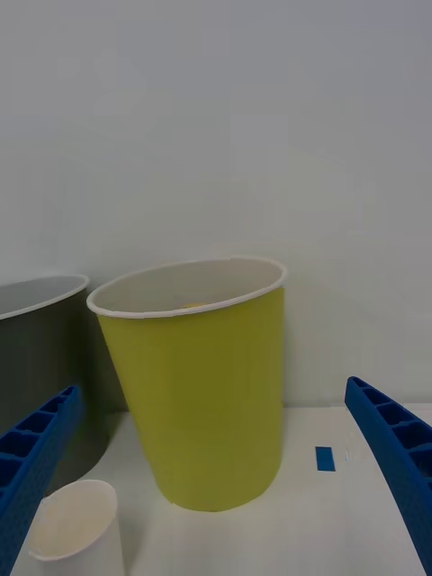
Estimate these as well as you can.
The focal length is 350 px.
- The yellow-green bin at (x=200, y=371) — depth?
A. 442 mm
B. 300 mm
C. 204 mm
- B
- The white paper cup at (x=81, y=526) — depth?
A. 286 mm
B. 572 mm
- A
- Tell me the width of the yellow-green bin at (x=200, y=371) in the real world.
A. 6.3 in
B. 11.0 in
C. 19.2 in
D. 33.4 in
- A
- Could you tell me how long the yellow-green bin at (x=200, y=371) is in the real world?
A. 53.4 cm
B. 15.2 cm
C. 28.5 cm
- C
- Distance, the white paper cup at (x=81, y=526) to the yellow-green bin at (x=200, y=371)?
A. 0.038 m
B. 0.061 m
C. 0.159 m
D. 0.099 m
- C
